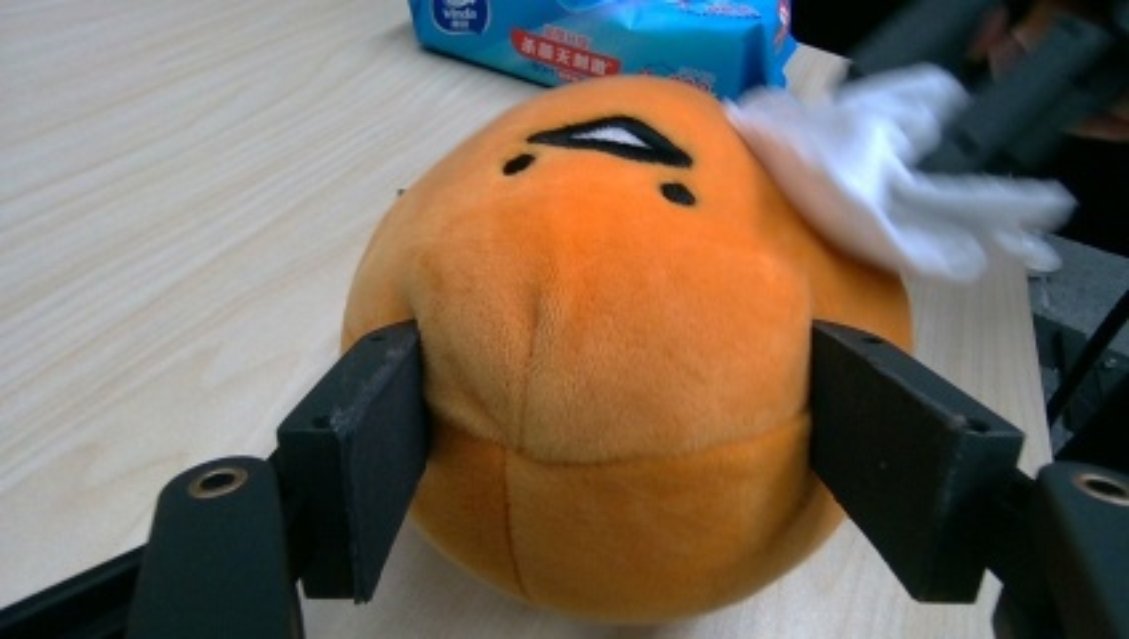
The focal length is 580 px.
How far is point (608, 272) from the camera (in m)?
0.08
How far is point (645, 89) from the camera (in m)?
0.11
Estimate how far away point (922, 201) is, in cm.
9.5
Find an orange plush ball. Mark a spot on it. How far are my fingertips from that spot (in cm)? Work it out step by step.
Where the fingertips would meet: pixel (613, 358), depth ≈ 11.4 cm
Orange plush ball: pixel (608, 272), depth ≈ 8.0 cm
Ahead = object depth - fingertip depth = 8.0 - 11.4 = -3.4 cm
Right of the fingertips ≈ -0.3 cm
Down from the fingertips ≈ -1.4 cm
Distance = √(ahead² + right² + down²) = √((-3.4)² + (-0.3)² + (-1.4)²) = 3.7 cm
